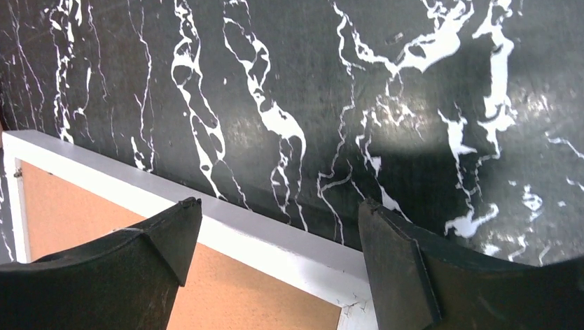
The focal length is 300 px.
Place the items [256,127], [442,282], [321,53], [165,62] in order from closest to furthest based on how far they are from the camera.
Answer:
[442,282]
[321,53]
[256,127]
[165,62]

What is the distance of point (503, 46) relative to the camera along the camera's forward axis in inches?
4.63

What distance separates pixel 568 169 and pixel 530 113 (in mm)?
25

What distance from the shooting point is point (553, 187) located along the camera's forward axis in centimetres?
11.7

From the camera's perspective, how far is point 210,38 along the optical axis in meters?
0.180

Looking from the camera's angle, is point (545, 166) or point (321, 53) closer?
point (545, 166)

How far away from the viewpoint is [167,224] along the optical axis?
0.108 m

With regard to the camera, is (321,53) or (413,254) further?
(321,53)

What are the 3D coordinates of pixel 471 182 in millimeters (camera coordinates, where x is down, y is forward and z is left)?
(7, 130, -78)

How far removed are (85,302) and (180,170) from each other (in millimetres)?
150

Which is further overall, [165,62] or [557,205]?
[165,62]

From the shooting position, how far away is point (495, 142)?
12.4 cm

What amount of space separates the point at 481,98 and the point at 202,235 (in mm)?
158

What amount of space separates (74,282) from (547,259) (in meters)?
0.162

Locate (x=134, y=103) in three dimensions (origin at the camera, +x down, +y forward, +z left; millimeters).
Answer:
(-44, 219, 114)

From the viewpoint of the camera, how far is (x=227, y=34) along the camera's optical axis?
0.174 m

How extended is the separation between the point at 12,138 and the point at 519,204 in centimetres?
36.4

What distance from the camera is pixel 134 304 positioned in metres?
0.085

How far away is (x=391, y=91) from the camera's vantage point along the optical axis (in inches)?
5.47

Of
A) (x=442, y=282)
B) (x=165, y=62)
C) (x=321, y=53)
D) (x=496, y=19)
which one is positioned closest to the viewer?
(x=442, y=282)

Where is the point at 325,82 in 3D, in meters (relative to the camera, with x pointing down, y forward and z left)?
(-0.041, 0.152, -0.017)

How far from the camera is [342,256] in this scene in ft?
0.502

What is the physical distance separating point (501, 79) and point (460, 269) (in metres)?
0.095
